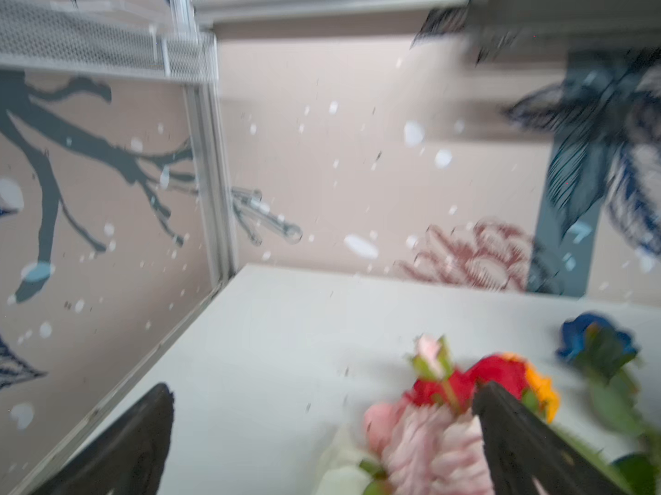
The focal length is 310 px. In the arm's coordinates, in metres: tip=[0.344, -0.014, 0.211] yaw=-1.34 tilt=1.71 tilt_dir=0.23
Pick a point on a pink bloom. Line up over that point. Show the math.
Pink bloom: at (434, 438)
Where the gripper would land: below the image
Offset right in the image: about 0.075 m
Offset up in the image: about 0.077 m
Image right, in the arm's axes = (cos(yaw), sin(yaw)) = (cos(-1.34), sin(-1.34)) = (0.229, -0.973)
Image up, in the arm's axes = (-sin(yaw), cos(yaw)) = (0.973, 0.229)
Move = offset right * image right + offset up * image up = 0.075 * (0.229, -0.973) + 0.077 * (0.973, 0.229) = (0.092, -0.055) m
New position = tip + move = (0.344, -0.014) + (0.092, -0.055) = (0.436, -0.069) m
Length of the move = sqrt(0.092^2 + (-0.055)^2) = 0.107 m
Lined up before the move (within 0.02 m)? 0.107 >= 0.02, so no
